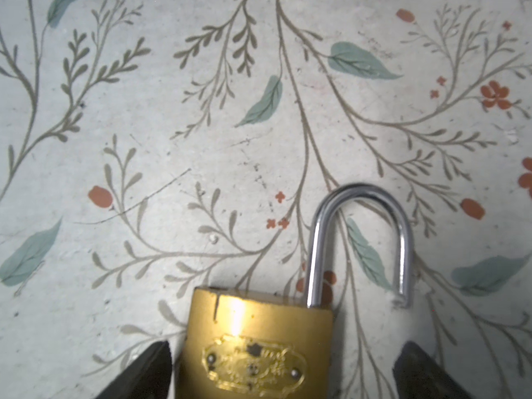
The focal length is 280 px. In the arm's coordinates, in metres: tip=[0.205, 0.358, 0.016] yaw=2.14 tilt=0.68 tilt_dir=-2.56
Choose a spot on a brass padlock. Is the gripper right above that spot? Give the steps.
Brass padlock: at (253, 369)
Going straight down, the gripper lands at: (282, 357)
Error right in the image: about -0.009 m
Error up in the image: about -0.001 m
Image right, in the arm's axes = (cos(yaw), sin(yaw)) = (cos(2.14), sin(2.14)) = (-0.539, 0.842)
Image up, in the arm's axes = (-sin(yaw), cos(yaw)) = (-0.842, -0.539)
Move = error right * image right + error up * image up = -0.009 * (-0.539, 0.842) + (-0.001) * (-0.842, -0.539) = (0.006, -0.007) m
New position = tip + move = (0.205, 0.358) + (0.006, -0.007) = (0.211, 0.351) m
Length of the move = sqrt(0.006^2 + (-0.007)^2) = 0.009 m
Lined up (within 0.02 m)? 0.009 < 0.02, so yes
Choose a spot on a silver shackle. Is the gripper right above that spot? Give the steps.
Silver shackle: at (358, 190)
Going straight down, the gripper lands at: (282, 357)
Error right in the image: about 0.029 m
Error up in the image: about 0.055 m
Image right, in the arm's axes = (cos(yaw), sin(yaw)) = (cos(2.14), sin(2.14)) = (-0.539, 0.842)
Image up, in the arm's axes = (-sin(yaw), cos(yaw)) = (-0.842, -0.539)
Move = error right * image right + error up * image up = 0.029 * (-0.539, 0.842) + 0.055 * (-0.842, -0.539) = (-0.062, -0.005) m
New position = tip + move = (0.205, 0.358) + (-0.062, -0.005) = (0.143, 0.353) m
Length of the move = sqrt((-0.062)^2 + (-0.005)^2) = 0.062 m
Lined up (within 0.02 m)? 0.062 >= 0.02, so no
